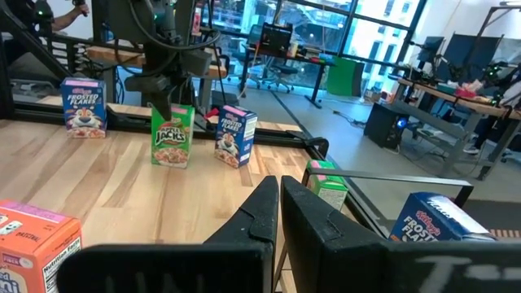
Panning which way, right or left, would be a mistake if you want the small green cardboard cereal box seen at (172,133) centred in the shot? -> right
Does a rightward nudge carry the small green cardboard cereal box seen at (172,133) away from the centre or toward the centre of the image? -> toward the centre
